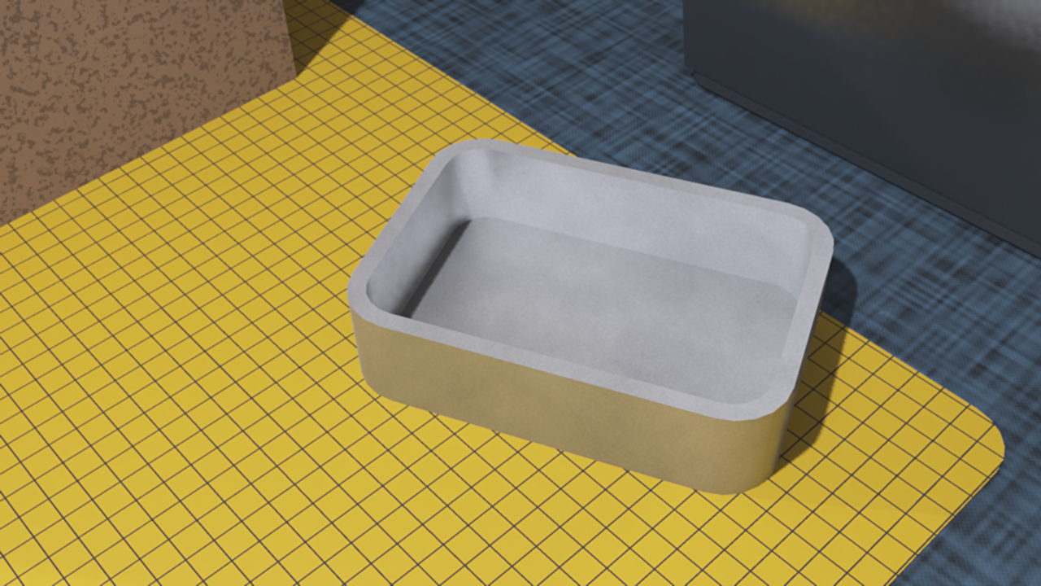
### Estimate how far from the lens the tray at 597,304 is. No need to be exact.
Around 38 centimetres

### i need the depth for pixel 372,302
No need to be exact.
Around 36 centimetres

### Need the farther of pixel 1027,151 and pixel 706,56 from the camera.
Pixel 706,56

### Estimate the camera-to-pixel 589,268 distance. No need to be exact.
Around 40 centimetres

